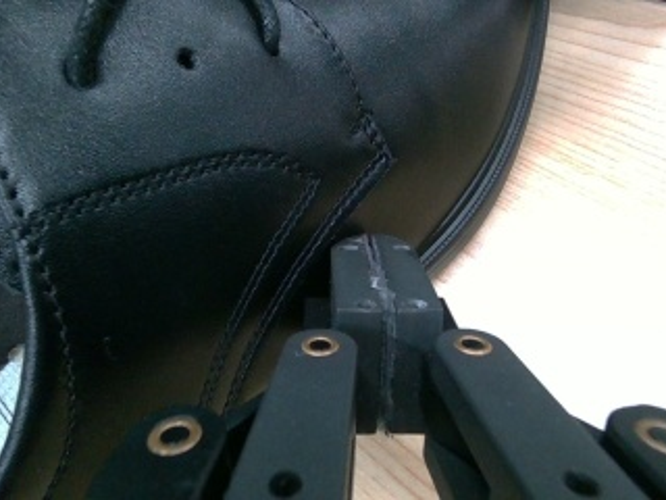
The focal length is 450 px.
point (86, 284) z-depth ... 6.8 cm.
extra camera distance point (392, 76) compared to point (161, 217) ... 2.0 cm.
point (223, 138) z-depth ... 7.5 cm.
point (664, 423)-to-point (252, 55) depth gap ... 2.1 cm.
point (350, 271) distance from viewpoint ... 8.8 cm.
